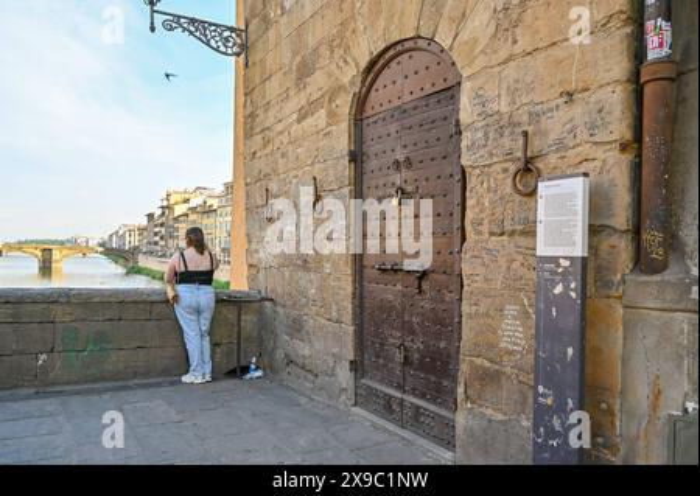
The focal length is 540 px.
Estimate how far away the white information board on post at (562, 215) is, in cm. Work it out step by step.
Opposite edges: (563, 177), (561, 257)
Real size ≈ 33.5 cm
Apparent size = √((563 − 561)² + (257 − 177)²) = 80 px
Depth = focal length × real size / apparent size = 540 × 33.5 / 80 = 226.1 cm
